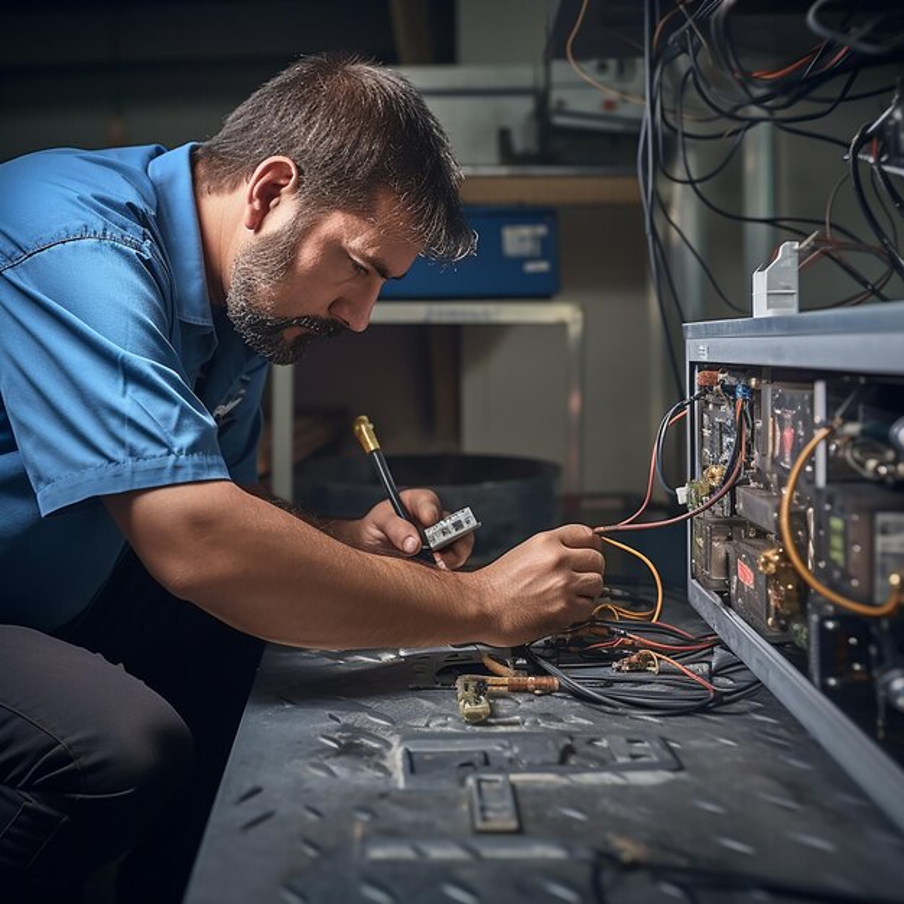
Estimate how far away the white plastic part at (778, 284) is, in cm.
98.8
